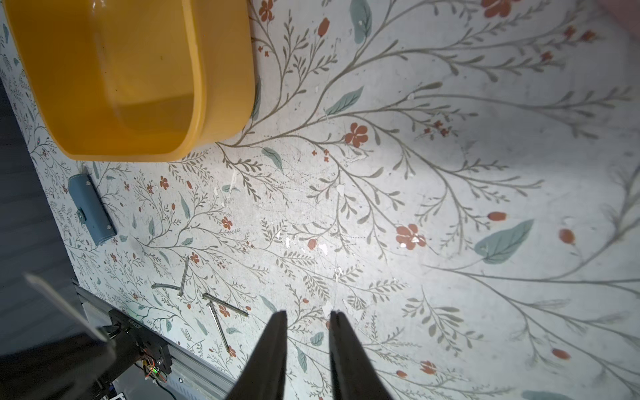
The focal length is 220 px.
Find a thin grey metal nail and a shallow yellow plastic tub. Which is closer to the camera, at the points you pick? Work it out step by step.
Thin grey metal nail: pixel (210, 304), depth ≈ 30.3 cm
Shallow yellow plastic tub: pixel (138, 71), depth ≈ 23.9 cm
Depths: 23.9 < 30.3
Answer: shallow yellow plastic tub
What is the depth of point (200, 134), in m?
0.14
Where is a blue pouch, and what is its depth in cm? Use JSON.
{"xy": [92, 215], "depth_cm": 36.1}
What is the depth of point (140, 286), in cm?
39.3
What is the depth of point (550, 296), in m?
0.13
